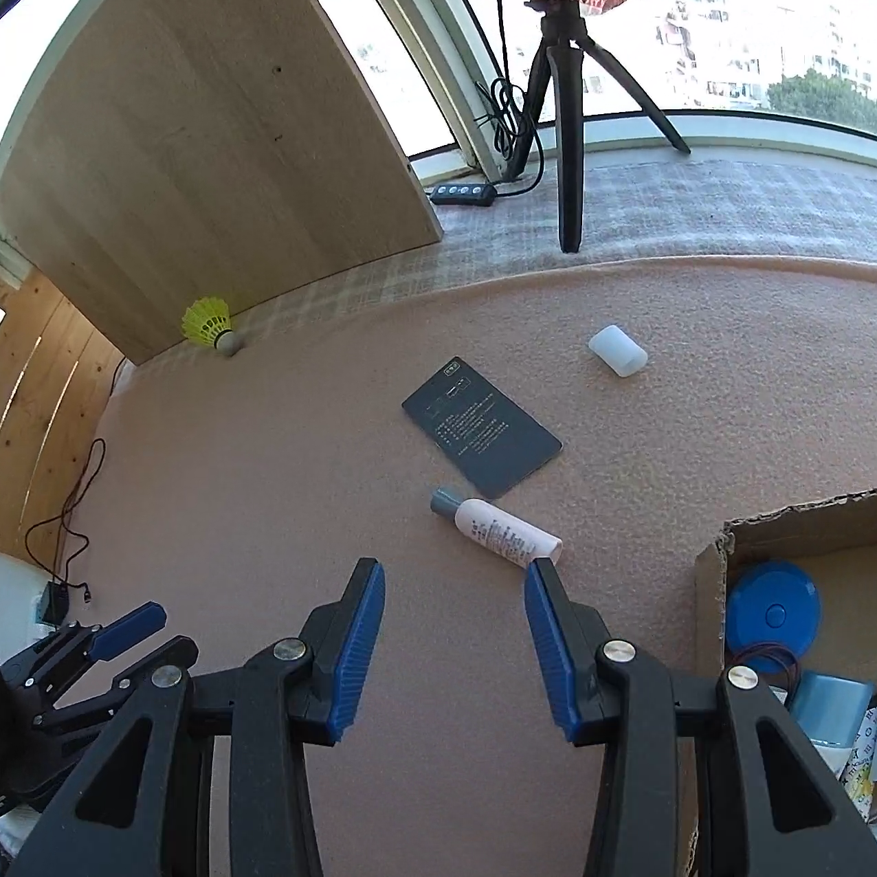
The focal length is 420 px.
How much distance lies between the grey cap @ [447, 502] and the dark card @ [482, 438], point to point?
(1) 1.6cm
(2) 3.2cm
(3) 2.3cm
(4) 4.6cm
4
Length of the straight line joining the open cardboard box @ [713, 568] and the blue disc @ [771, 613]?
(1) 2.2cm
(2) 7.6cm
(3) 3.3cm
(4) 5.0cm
4
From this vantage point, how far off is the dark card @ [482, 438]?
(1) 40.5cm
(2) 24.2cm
2
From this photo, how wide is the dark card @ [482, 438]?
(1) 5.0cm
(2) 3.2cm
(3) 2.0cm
1
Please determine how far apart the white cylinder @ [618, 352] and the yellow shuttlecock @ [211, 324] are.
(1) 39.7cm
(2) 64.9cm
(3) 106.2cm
1
